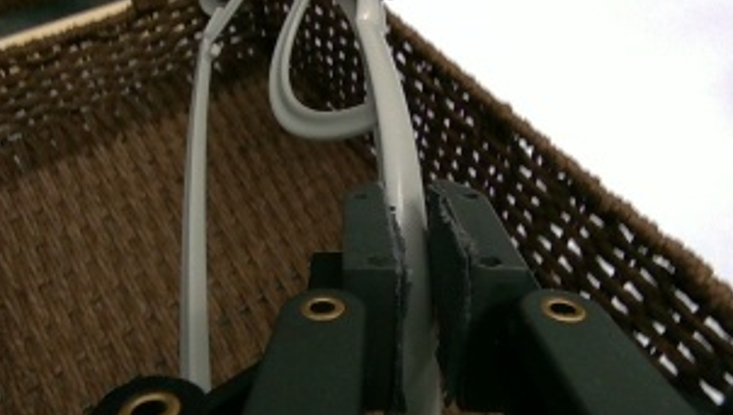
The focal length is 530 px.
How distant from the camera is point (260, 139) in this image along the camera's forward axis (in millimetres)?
362

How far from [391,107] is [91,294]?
231 millimetres

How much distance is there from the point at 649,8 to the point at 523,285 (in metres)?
0.564

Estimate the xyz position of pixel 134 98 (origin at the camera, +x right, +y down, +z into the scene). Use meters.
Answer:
(-0.166, -0.078, 0.374)

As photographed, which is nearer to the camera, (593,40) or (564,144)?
(564,144)

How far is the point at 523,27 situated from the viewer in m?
0.488

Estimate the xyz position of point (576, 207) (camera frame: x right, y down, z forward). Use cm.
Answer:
(8.9, 0.0, 22.2)

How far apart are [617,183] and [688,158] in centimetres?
7.2

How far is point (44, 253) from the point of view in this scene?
0.302m

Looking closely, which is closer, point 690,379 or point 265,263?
point 690,379

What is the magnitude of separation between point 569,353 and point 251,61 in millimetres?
382

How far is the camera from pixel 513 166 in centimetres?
24.1

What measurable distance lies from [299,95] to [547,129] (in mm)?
193

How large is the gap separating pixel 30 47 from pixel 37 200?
9.1 cm

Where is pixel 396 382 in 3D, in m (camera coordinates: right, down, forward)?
(0.005, 0.027, 0.083)

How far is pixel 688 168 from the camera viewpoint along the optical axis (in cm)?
39.7

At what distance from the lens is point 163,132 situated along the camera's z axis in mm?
359

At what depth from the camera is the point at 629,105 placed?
436 millimetres

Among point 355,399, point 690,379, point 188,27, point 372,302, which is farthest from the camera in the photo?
point 188,27

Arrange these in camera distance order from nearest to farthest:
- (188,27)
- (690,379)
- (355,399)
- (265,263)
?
(355,399), (690,379), (265,263), (188,27)

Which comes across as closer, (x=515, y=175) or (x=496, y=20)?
(x=515, y=175)

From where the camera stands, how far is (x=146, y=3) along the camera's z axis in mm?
333

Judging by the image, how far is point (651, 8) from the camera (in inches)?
20.79
